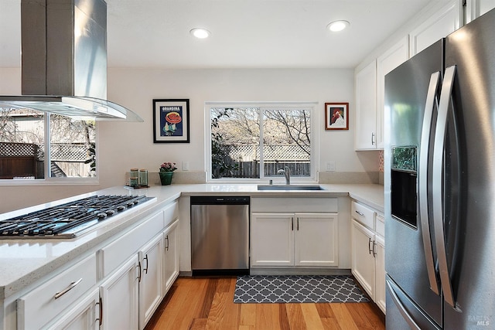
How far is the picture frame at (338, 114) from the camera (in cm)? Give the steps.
Endpoints: (336, 102), (336, 130)
True size ≈ 34.1 cm
Size in the image = 130 - 102 = 28 px
Focal length ≈ 250 px
Depth = focal length * true size / size in the image = 250 * 34.1 / 28 = 304.5 cm
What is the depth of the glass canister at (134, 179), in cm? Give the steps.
Endpoints: (133, 168), (133, 187)
True size ≈ 20.8 cm
Size in the image = 187 - 168 = 19 px
Depth = focal length * true size / size in the image = 250 * 20.8 / 19 = 273.7 cm
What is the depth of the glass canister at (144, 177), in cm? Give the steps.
Endpoints: (143, 169), (143, 187)
True size ≈ 19.9 cm
Size in the image = 187 - 169 = 18 px
Depth = focal length * true size / size in the image = 250 * 19.9 / 18 = 276.4 cm
